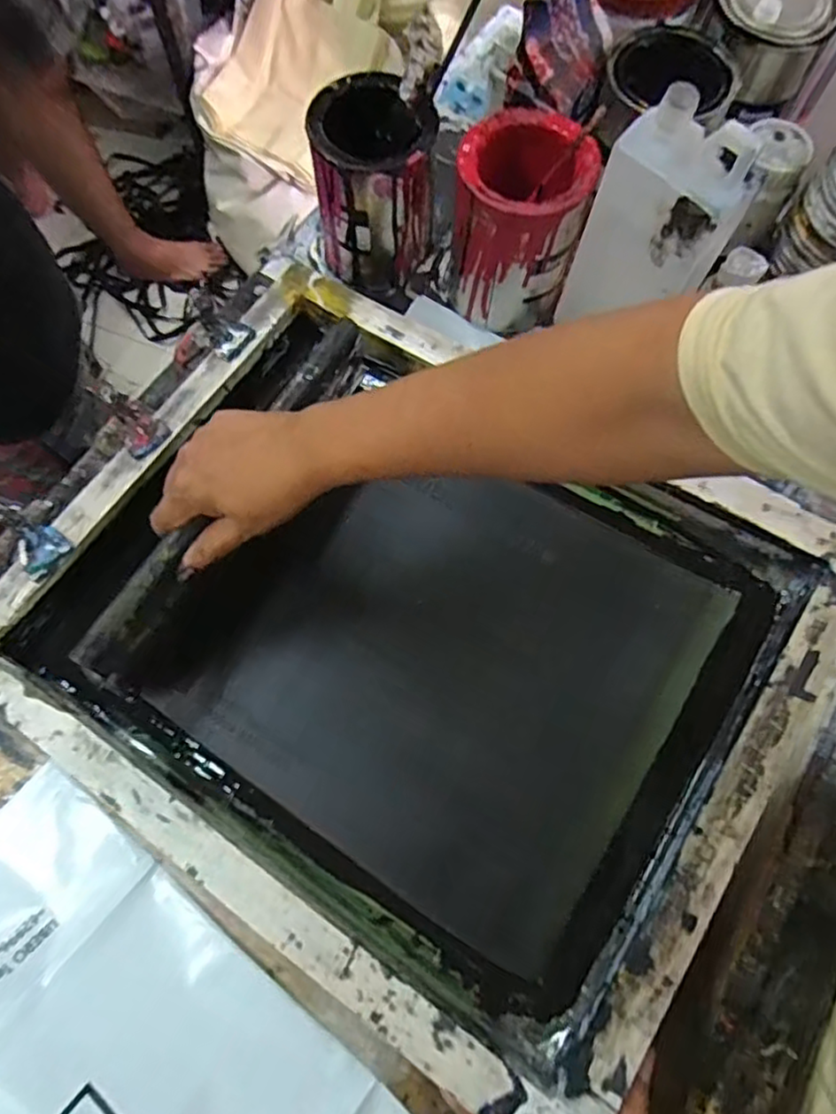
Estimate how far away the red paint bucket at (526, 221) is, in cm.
57.8
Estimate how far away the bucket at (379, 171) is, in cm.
61.1
